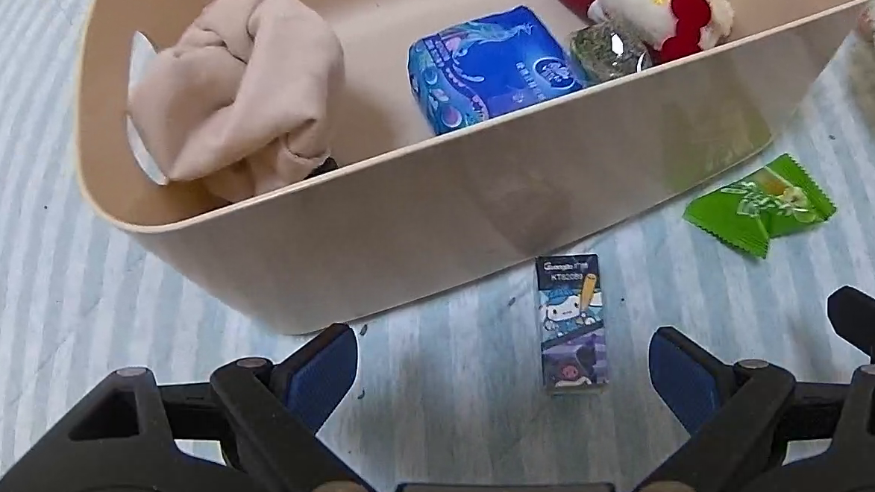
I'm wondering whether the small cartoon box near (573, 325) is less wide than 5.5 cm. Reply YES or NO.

YES

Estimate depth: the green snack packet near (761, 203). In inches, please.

The green snack packet near (761, 203) sits about 9.3 in away.

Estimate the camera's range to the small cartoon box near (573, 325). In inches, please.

That's 7.8 in.

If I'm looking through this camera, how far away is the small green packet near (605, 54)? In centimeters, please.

It's about 25.3 cm away.

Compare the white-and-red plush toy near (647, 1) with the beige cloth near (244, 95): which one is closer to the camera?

Looks like the beige cloth.

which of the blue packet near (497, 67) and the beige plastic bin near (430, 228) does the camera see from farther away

The blue packet, by depth.

